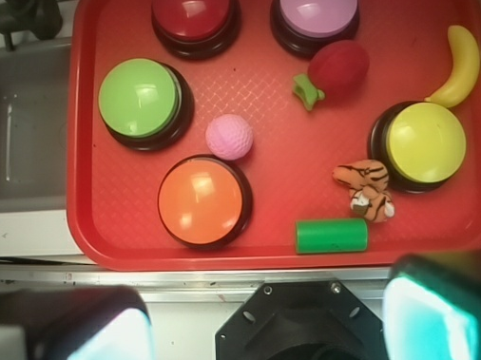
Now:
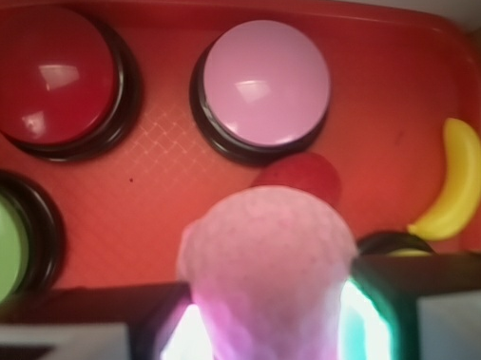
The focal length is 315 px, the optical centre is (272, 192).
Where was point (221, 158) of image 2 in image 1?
[289, 55]
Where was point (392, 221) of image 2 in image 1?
[413, 99]
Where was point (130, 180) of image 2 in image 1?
[234, 69]
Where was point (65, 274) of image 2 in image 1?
[191, 127]
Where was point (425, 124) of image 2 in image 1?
[433, 34]
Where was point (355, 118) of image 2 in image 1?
[379, 30]
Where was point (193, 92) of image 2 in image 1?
[272, 13]
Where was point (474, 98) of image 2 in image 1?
[469, 13]
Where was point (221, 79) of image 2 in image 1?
out of view
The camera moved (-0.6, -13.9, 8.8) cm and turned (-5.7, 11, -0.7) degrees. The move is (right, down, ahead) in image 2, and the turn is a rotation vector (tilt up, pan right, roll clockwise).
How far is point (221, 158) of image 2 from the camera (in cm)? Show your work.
In image 1: (289, 55)
Lens distortion: small
Without the rotation = (289, 55) rotated by (5.7, -11, 0.7) degrees = (229, 14)
Parallax in y = 14 - 158 = -144 px
Pixels from centre = 14 - 192 = -178 px
Depth = (focal length * move down - pixels from centre * move ahead) / parallax = (315 * (-13.9) - (-178) * 8.8) / (-144) = (-4378.5 - (-1566.4)) / (-144) = -2812.1 / (-144) = 19.5 cm
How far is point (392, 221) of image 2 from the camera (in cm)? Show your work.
In image 1: (413, 99)
Lens distortion: small
Without the rotation = (413, 99) rotated by (5.7, -11, 0.7) degrees = (350, 72)
Parallax in y = 72 - 221 = -149 px
Pixels from centre = 72 - 192 = -120 px
Depth = (focal length * move down - pixels from centre * move ahead) / parallax = (315 * (-13.9) - (-120) * 8.8) / (-149) = (-4378.5 - (-1056)) / (-149) = -3322.5 / (-149) = 22.3 cm
